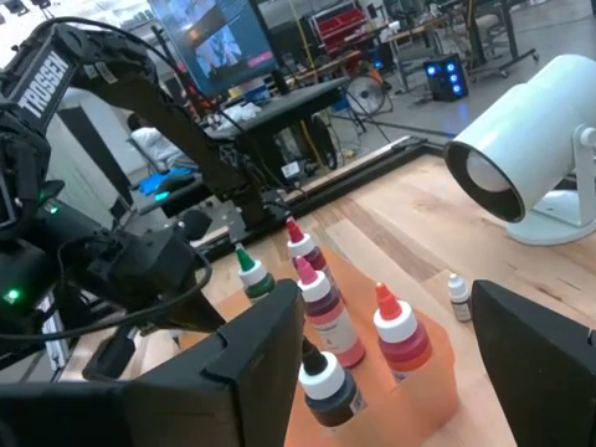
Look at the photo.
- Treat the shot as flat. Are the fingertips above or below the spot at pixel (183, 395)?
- Above.
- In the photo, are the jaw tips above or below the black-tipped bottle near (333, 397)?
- Above.
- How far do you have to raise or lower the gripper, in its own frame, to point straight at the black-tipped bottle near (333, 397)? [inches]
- Down by 5.3 inches.
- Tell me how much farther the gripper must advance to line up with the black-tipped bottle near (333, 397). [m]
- 0.103 meters.
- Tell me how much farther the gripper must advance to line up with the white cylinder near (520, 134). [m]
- 0.284 meters.
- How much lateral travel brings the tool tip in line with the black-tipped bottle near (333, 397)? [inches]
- Left by 0.8 inches.
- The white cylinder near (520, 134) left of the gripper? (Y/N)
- N.
